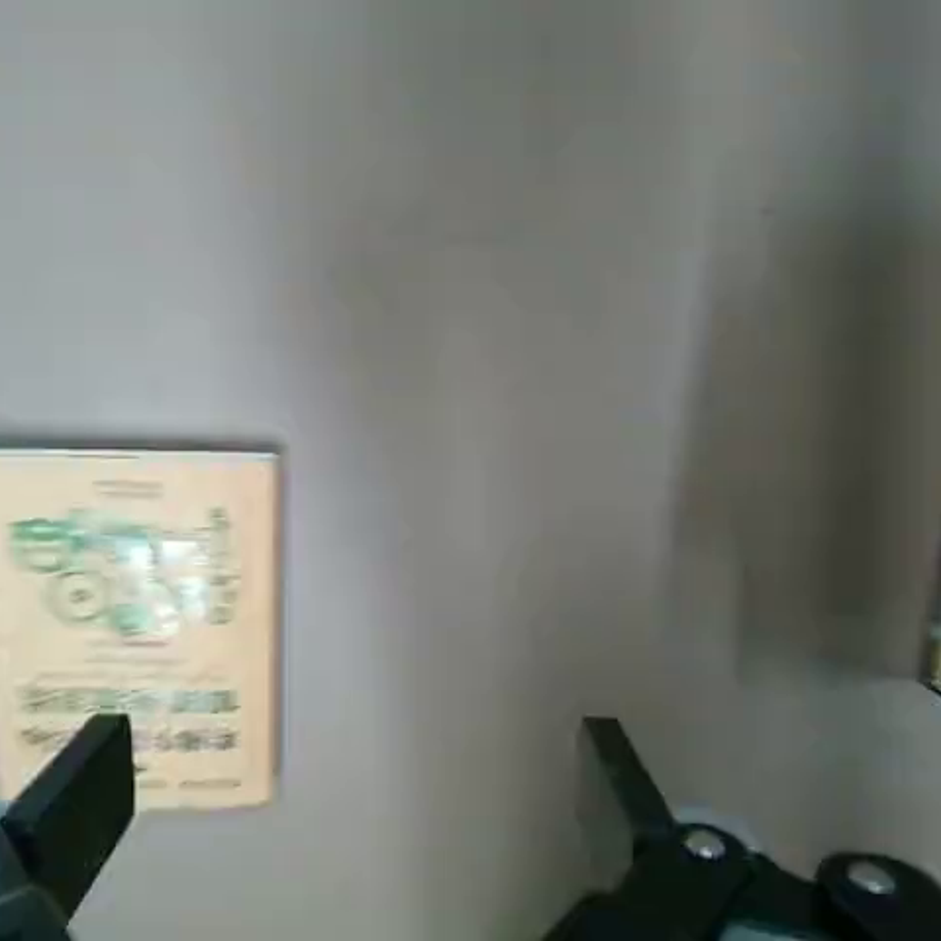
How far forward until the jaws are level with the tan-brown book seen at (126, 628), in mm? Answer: 291 millimeters
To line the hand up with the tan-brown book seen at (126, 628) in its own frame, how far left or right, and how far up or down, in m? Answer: left 0.162 meters; down 0.076 meters
